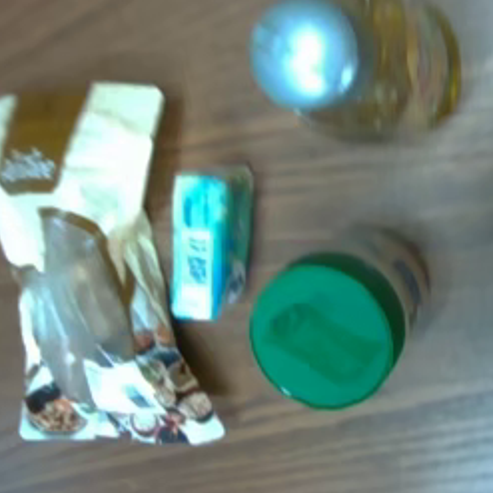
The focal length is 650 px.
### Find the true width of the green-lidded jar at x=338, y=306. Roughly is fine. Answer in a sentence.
That'd be about 6 centimetres.

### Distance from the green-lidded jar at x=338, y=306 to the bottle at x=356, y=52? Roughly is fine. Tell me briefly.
Approximately 13 centimetres.

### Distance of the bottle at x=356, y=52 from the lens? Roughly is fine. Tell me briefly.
17 centimetres.

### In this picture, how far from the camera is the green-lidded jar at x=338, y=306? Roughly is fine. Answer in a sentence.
I'd say 27 centimetres.

